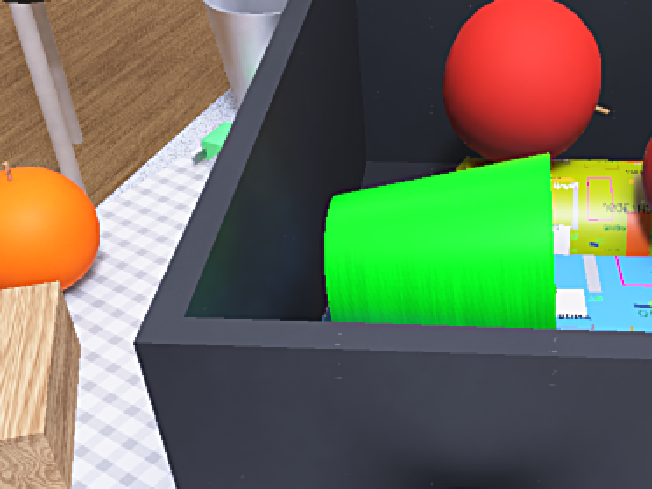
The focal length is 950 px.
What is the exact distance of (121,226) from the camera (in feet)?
2.030

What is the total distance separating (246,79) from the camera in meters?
0.674

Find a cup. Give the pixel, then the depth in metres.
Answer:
(446, 249), 0.335 metres

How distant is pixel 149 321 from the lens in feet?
0.899

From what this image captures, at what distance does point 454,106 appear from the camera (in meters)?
0.466

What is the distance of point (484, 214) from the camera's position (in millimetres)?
334

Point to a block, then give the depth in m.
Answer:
(18,400), 0.434 m

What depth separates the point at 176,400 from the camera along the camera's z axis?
0.279 m

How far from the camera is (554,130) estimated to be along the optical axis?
1.479ft

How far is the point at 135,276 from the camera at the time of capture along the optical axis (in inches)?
22.68
